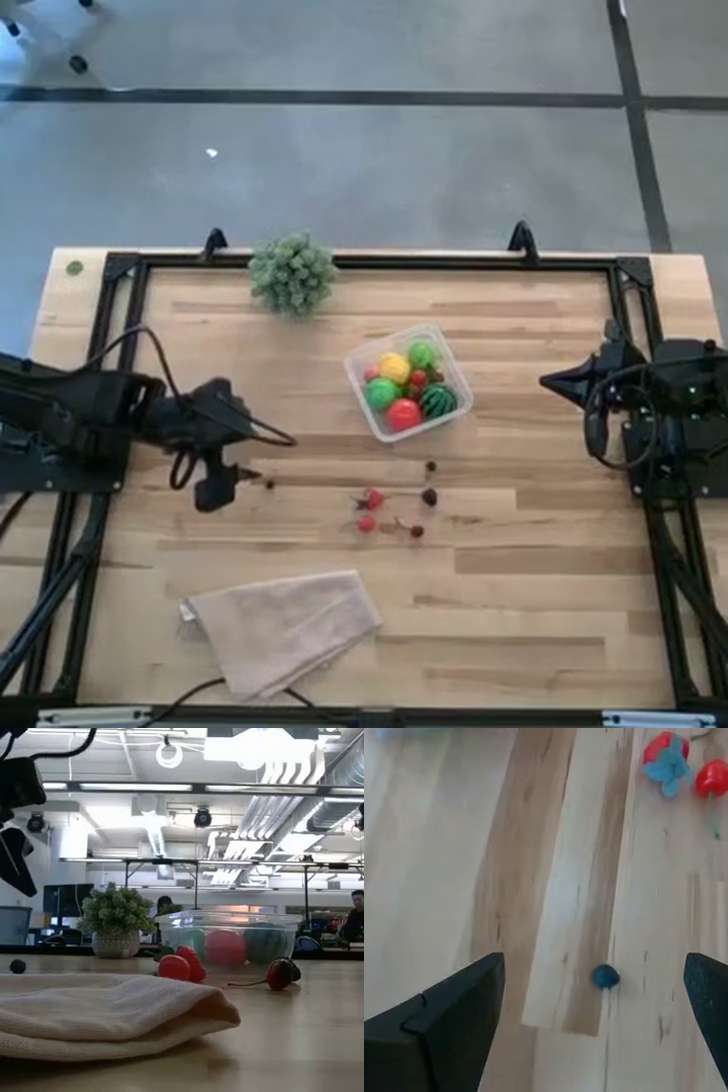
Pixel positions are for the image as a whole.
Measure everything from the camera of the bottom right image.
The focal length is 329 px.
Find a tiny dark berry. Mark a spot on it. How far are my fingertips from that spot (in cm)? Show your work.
Where the fingertips would meet: pixel (603, 970), depth: about 11.0 cm
Tiny dark berry: pixel (605, 976), depth: about 18.7 cm
Forward = object depth - fingertip depth = 18.7 - 11.0 = 7.7 cm
Right of the fingertips: about 0.8 cm
Down from the fingertips: about 1.7 cm
Total distance = sqrt(forward^2 + right^2 + down^2) = sqrt(7.7^2 + 0.8^2 + 1.7^2) = 7.9 cm
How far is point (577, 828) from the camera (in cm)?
22.3
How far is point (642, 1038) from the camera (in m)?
0.19
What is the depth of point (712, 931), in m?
0.21
